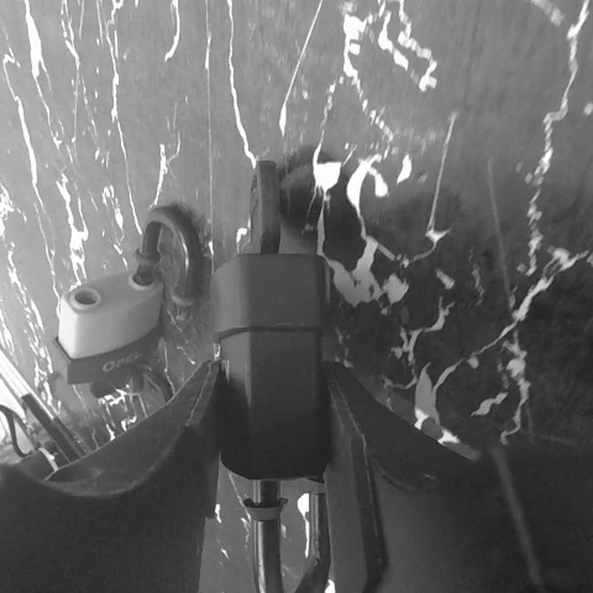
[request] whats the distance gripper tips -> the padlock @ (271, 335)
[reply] 2.6 cm.
